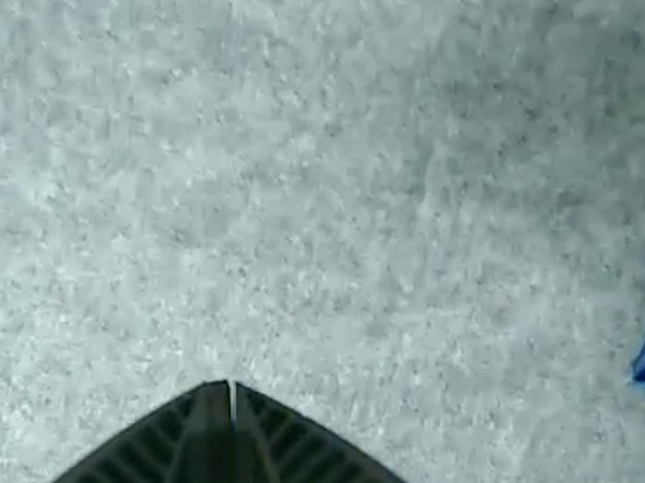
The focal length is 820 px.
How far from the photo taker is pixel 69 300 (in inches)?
9.59

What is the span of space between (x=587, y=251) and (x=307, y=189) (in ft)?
0.266

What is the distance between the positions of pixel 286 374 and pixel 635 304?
102mm

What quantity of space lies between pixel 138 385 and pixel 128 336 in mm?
16

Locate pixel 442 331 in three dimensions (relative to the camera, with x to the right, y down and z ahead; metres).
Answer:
(0.035, 0.026, 0.241)

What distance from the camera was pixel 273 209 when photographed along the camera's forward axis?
0.238m

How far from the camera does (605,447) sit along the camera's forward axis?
0.245m

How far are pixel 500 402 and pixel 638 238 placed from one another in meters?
0.061

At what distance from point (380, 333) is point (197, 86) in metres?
0.089

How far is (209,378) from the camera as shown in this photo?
0.804ft

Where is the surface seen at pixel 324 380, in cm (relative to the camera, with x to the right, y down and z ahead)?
(0.1, 4.2, 24.4)

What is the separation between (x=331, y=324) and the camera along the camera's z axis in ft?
0.793

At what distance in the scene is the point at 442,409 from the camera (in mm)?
244

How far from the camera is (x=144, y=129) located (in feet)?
0.773

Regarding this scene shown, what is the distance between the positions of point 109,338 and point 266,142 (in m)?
0.076

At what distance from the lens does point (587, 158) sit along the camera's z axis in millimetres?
234

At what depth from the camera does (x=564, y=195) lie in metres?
0.235

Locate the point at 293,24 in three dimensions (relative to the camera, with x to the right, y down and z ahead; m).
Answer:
(-0.008, -0.060, 0.230)
